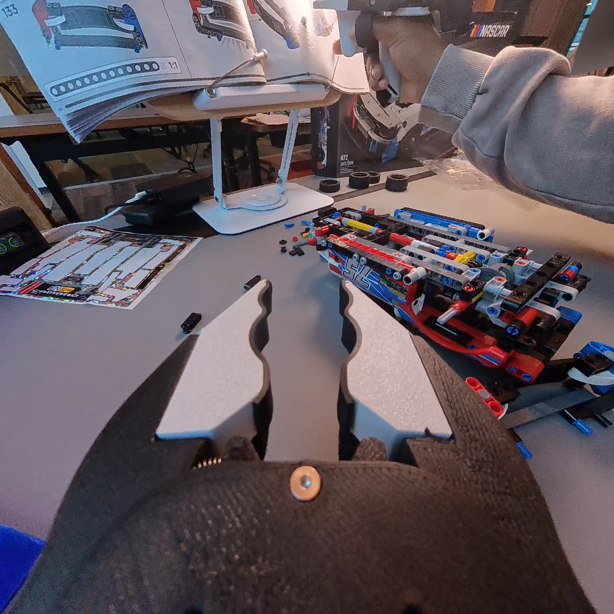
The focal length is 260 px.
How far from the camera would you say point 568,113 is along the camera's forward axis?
28.4 centimetres

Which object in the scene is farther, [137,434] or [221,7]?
[221,7]

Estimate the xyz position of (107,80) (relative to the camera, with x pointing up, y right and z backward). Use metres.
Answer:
(0.218, -0.192, -0.248)

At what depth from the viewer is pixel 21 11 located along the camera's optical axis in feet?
0.73

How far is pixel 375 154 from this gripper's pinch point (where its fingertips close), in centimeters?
57.4

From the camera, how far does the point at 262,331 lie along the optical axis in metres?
0.10

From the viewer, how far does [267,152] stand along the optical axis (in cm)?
339.4

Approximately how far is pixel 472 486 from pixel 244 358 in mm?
66

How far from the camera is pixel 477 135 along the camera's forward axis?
0.34m

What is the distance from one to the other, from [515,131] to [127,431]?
0.46 metres

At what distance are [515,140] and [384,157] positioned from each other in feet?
1.07

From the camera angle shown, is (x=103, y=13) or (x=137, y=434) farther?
(x=103, y=13)

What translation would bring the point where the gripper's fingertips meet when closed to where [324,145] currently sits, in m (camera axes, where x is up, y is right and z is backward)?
(0.340, 0.039, -0.414)

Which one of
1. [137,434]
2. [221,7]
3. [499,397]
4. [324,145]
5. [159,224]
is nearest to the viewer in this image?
[137,434]

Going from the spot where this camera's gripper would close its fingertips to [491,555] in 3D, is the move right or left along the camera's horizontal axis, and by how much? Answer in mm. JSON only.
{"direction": "right", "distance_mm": 30}

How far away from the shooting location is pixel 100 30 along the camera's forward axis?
23.6 centimetres

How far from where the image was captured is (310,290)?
28.3cm

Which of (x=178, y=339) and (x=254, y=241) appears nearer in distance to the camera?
(x=178, y=339)

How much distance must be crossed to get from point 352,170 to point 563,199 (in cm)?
39.3

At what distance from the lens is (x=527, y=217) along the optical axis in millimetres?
412

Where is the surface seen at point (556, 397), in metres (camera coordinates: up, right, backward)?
(-0.062, 0.171, -0.176)

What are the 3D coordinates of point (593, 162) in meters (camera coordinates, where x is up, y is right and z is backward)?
(0.157, 0.310, -0.279)

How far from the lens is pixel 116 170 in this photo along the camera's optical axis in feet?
11.06

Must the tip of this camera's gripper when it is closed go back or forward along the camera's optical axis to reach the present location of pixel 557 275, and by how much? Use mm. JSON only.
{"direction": "forward", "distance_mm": 28}

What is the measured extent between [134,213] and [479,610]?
51.1 centimetres

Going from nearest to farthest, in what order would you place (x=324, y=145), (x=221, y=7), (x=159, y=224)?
1. (x=221, y=7)
2. (x=159, y=224)
3. (x=324, y=145)

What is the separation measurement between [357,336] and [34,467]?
0.701 ft
